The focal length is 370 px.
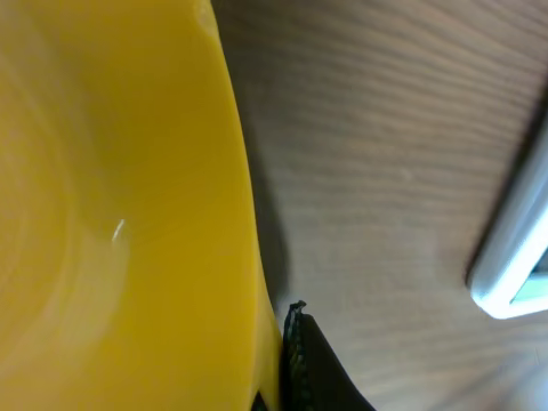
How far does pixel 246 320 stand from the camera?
0.261 feet

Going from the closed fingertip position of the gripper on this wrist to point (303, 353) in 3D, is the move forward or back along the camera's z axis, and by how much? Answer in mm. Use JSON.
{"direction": "back", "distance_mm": 23}

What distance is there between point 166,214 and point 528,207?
0.376 ft

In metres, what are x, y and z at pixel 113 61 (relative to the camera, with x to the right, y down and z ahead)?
(-0.026, -0.024, 0.061)

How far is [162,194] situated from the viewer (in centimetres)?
7.2

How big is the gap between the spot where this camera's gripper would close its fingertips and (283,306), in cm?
1.1

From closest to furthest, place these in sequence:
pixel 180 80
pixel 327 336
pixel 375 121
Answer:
pixel 180 80
pixel 375 121
pixel 327 336

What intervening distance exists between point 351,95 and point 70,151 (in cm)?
6.0

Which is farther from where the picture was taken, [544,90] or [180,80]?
[544,90]

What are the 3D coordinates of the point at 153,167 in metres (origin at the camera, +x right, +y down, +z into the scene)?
(-0.022, -0.007, 0.070)

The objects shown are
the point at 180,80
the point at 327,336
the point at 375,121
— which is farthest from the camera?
the point at 327,336

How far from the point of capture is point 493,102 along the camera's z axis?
0.110 meters

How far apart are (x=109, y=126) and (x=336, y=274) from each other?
7.3 centimetres

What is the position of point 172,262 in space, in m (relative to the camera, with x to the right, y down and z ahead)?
(-0.020, 0.011, 0.075)

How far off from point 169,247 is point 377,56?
6.4 centimetres

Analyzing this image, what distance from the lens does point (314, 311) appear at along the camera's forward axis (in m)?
0.111

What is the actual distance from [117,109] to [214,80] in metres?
0.018

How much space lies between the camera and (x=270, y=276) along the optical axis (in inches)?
3.85

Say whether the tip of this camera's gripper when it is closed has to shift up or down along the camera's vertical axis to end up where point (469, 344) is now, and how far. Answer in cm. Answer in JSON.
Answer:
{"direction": "down", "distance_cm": 2.9}

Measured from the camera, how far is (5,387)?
70mm

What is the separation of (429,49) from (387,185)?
36 mm

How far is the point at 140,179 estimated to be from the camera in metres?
0.069

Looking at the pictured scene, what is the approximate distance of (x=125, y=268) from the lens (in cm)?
7.3

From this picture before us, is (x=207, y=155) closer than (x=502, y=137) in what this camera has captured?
Yes

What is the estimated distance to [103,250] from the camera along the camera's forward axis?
0.231 ft

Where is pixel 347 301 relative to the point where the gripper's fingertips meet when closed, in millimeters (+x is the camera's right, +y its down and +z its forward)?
(22, -4, 20)

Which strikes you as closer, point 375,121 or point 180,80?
point 180,80
